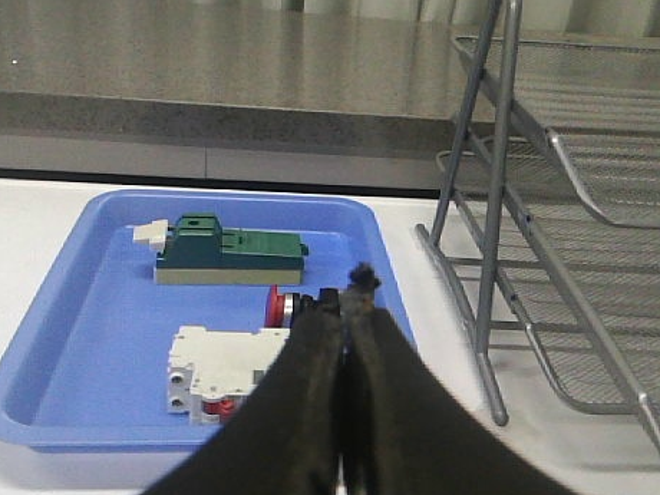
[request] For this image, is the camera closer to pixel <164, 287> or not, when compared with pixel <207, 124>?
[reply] yes
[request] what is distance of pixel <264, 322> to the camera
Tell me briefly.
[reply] 54.5 centimetres from the camera.
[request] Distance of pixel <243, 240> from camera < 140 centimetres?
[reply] yes
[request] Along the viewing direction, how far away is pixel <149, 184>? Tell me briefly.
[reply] 76.9 centimetres.
